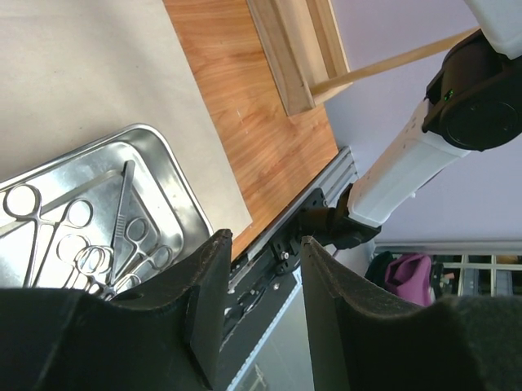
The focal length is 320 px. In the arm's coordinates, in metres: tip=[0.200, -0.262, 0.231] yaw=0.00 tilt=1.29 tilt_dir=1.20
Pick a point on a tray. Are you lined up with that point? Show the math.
Tray: at (86, 174)
Where the gripper would land if lowered straight down: (78, 251)
Offset right in the image ≈ -0.005 m, after correcting for the viewing angle (in raw pixels, the point is right of the landing spot)
Offset up in the image ≈ 0.071 m
Image right, in the arm's axes = (cos(yaw), sin(yaw)) = (cos(0.00), sin(0.00)) = (1.000, 0.000)
Image up, in the arm's axes = (-sin(yaw), cos(yaw)) = (0.000, 1.000)
Move = offset right × image right + offset up × image up = -0.005 × (1.000, 0.000) + 0.071 × (0.000, 1.000) = (-0.005, 0.071) m
Target = tip + move = (0.200, -0.262) + (-0.005, 0.071) = (0.195, -0.191) m
Length of the move = √((-0.005)² + 0.071²) = 0.071 m
Lined up (within 0.02 m)? 0.071 ≥ 0.02, so no
